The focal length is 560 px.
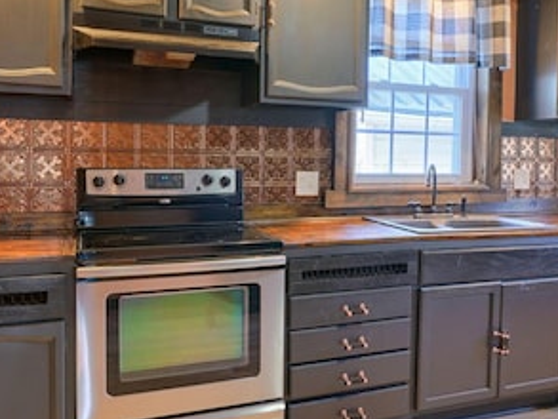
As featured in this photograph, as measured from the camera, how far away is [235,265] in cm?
211

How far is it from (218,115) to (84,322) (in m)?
1.16

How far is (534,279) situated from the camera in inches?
105

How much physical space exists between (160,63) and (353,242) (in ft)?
3.68

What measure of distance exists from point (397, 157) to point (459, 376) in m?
1.22

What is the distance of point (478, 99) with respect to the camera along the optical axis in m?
3.30

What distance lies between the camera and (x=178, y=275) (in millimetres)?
2034

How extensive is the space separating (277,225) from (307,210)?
9.7 inches

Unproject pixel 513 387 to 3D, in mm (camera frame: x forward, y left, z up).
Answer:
(2675, -1104, -830)

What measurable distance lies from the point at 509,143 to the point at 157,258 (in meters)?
2.34

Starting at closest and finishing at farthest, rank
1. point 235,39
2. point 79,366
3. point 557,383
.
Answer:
point 79,366, point 235,39, point 557,383

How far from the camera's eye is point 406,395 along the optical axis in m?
2.47

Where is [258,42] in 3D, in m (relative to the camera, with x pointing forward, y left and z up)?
(2.37, 0.09, 0.72)

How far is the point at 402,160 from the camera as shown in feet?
10.5

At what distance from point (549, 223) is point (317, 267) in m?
1.45

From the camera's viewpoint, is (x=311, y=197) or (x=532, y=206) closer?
(x=311, y=197)

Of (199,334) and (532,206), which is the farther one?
(532,206)

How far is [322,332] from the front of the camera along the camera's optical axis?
2.31 m

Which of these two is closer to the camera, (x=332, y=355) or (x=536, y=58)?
(x=332, y=355)

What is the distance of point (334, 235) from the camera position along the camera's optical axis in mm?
2396

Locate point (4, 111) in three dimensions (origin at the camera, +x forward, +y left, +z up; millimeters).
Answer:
(2325, 1143, 414)

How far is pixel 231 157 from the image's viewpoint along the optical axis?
8.85ft

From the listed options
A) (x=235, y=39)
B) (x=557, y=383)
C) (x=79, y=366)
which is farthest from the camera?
(x=557, y=383)
